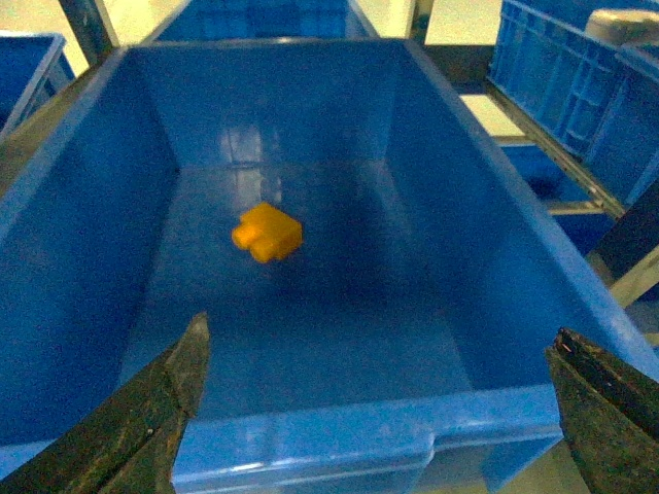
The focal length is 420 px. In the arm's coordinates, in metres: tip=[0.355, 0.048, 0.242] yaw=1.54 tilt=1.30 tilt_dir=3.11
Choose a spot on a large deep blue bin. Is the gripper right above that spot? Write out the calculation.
Large deep blue bin: pixel (310, 436)
Going straight down, the gripper lands at: (364, 457)
Gap right in the image: about -0.020 m
Gap up in the image: about 0.007 m
Image right, in the arm's axes = (cos(yaw), sin(yaw)) = (cos(1.54), sin(1.54)) = (0.031, 1.000)
Image up, in the arm's axes = (-sin(yaw), cos(yaw)) = (-1.000, 0.031)
Move = gap right * image right + gap up * image up = -0.020 * (0.031, 1.000) + 0.007 * (-1.000, 0.031) = (-0.008, -0.020) m
Target = tip + move = (0.355, 0.048) + (-0.008, -0.020) = (0.347, 0.028) m
Length of the move = sqrt((-0.008)^2 + (-0.020)^2) = 0.022 m
Lined up (within 0.02 m)? 0.022 >= 0.02, so no
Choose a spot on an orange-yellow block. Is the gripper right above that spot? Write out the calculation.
Orange-yellow block: pixel (267, 232)
Going straight down, the gripper lands at: (364, 457)
Gap right in the image: about -0.086 m
Gap up in the image: about 0.281 m
Image right, in the arm's axes = (cos(yaw), sin(yaw)) = (cos(1.54), sin(1.54)) = (0.031, 1.000)
Image up, in the arm's axes = (-sin(yaw), cos(yaw)) = (-1.000, 0.031)
Move = gap right * image right + gap up * image up = -0.086 * (0.031, 1.000) + 0.281 * (-1.000, 0.031) = (-0.284, -0.077) m
Target = tip + move = (0.355, 0.048) + (-0.284, -0.077) = (0.071, -0.029) m
Length of the move = sqrt((-0.284)^2 + (-0.077)^2) = 0.294 m
Lined up (within 0.02 m)? 0.294 >= 0.02, so no
